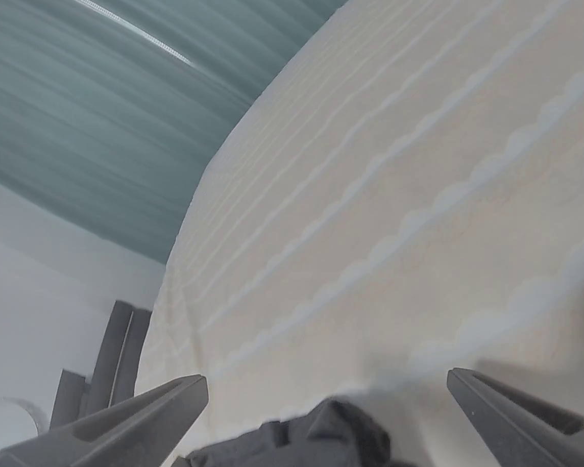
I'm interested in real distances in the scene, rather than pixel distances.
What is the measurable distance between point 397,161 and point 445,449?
0.193m

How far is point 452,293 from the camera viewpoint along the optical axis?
11.9 cm

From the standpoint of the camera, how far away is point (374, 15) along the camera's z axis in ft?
1.470

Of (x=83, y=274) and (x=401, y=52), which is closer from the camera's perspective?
(x=401, y=52)

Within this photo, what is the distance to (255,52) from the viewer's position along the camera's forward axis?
123.6cm

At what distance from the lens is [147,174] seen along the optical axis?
5.611ft

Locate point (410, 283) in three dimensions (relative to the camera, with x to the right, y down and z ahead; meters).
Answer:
(0.068, 0.029, 0.143)

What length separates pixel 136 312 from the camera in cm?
195.9

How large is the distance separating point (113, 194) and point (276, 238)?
6.580ft

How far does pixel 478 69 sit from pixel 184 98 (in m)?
1.577

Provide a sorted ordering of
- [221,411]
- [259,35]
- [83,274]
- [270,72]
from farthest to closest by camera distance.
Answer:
[83,274] > [270,72] > [259,35] > [221,411]

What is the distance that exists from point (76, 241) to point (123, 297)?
0.621 m

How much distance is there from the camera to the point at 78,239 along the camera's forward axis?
190.5cm

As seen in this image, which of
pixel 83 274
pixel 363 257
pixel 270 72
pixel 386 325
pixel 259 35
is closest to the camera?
pixel 386 325

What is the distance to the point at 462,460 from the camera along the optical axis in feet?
0.249

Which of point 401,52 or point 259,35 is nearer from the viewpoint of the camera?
point 401,52

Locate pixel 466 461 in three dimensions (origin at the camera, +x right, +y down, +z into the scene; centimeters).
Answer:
(7.2, 9.7, 7.4)

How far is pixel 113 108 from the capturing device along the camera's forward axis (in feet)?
4.499

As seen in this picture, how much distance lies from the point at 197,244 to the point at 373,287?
548 mm

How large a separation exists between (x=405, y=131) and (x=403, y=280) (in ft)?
0.435

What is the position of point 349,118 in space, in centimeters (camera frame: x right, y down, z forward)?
(6.7, -13.8, 29.8)

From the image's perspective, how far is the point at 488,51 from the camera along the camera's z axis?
0.528 ft

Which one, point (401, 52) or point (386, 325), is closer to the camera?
point (386, 325)
